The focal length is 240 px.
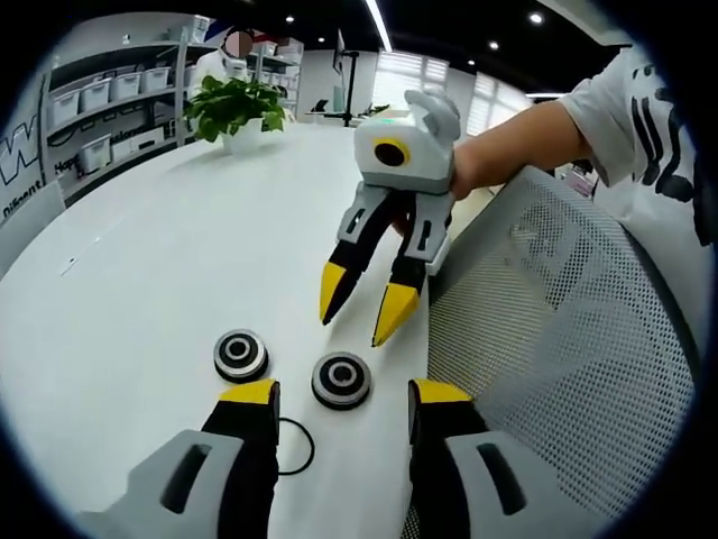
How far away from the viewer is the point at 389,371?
7.23 inches

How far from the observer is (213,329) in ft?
0.608

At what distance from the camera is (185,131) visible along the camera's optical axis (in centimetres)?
166.6

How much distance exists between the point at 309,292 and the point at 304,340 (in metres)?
0.058

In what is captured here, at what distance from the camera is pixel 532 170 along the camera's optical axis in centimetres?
19.2

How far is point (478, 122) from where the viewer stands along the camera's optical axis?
12.910 ft

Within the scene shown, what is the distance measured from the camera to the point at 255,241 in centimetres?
29.3

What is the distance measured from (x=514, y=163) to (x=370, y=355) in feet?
0.875

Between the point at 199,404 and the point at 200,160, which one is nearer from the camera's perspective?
the point at 199,404

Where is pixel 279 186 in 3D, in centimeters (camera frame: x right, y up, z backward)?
(-15.2, 17.9, -45.0)

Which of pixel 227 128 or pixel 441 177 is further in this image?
pixel 227 128

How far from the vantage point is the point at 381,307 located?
16.7 centimetres

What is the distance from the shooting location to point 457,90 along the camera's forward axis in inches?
142.20

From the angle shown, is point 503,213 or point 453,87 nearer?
point 503,213

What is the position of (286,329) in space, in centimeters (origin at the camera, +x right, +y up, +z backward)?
(-5.9, -4.9, -20.0)

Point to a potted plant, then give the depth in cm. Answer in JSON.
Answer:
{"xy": [230, 107], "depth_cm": 53.2}

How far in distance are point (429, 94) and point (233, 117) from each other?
2.318 feet

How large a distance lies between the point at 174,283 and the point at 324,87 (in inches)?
201.46
